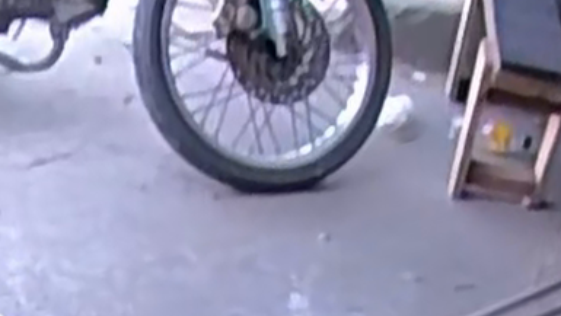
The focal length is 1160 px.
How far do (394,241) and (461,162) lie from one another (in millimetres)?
333

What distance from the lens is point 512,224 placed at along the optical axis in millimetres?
2214

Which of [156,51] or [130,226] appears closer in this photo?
[130,226]

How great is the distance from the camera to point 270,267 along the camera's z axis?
1.914 m

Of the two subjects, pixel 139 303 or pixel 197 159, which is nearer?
pixel 139 303

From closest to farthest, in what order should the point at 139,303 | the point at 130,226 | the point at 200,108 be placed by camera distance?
1. the point at 139,303
2. the point at 130,226
3. the point at 200,108

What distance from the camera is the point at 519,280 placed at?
6.342ft

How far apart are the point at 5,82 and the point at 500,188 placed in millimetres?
1072

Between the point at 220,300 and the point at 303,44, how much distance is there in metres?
0.633

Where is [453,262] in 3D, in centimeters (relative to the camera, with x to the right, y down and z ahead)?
(29.9, 18.2, 203.5)

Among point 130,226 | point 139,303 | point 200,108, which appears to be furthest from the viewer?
point 200,108

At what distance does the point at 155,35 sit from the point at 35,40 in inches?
12.53

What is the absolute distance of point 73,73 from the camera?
2.883m

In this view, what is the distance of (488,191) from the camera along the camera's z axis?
2338 mm

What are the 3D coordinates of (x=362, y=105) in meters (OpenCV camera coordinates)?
(0.159, -0.103, 2.309)

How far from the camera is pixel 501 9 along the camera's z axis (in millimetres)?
2596

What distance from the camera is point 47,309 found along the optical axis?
1727mm

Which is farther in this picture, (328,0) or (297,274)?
(328,0)

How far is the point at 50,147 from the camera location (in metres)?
2.307

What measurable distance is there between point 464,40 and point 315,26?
65.9 cm

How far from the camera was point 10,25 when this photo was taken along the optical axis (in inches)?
91.02

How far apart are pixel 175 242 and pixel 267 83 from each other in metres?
0.414

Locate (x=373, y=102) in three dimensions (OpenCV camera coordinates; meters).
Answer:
(0.183, -0.109, 2.321)
